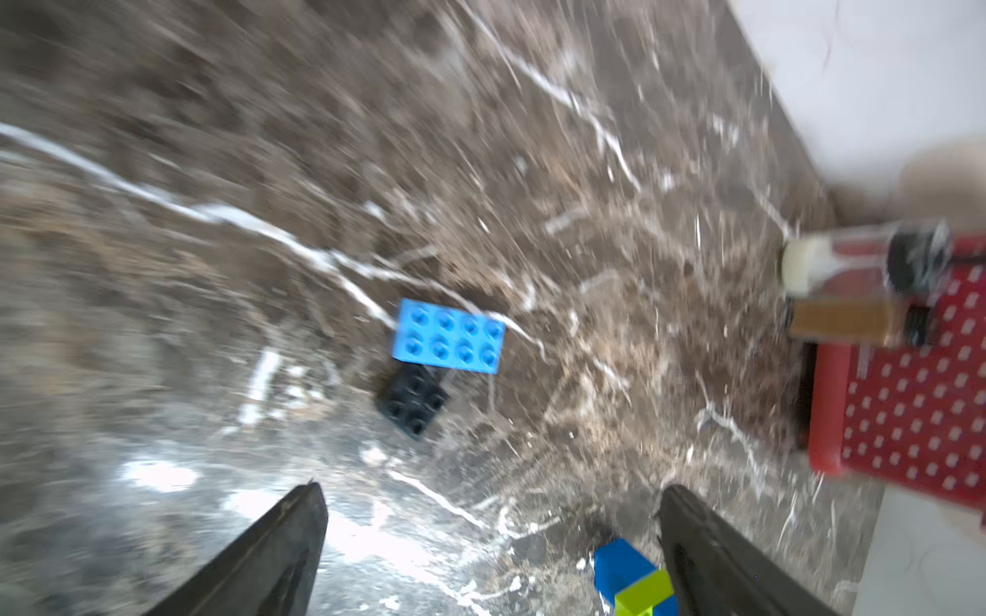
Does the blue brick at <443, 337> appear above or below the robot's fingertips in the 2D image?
above
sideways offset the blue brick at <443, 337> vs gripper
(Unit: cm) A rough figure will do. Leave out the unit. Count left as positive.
+3
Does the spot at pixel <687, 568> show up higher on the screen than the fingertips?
no
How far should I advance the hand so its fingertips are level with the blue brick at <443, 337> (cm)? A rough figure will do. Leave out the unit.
11
